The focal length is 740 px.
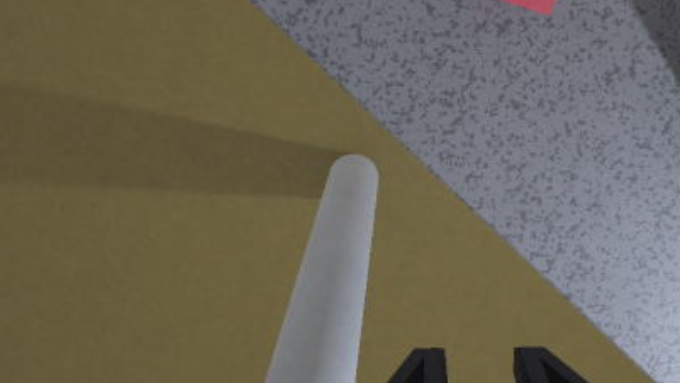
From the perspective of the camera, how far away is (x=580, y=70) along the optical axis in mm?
339

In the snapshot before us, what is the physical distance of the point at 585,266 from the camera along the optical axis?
1.229 ft

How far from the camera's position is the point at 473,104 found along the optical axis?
1.147 feet

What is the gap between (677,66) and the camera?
1.096 ft

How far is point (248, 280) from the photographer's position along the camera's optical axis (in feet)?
4.743

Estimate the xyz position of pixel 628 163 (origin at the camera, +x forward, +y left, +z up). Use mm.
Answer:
(353, -142, 14)

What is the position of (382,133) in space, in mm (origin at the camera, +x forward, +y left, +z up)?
(1317, -76, 105)

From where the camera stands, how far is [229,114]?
1.331 metres

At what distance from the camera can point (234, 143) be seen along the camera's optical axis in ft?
4.426

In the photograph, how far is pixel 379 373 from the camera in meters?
1.496

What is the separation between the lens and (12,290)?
58.88 inches
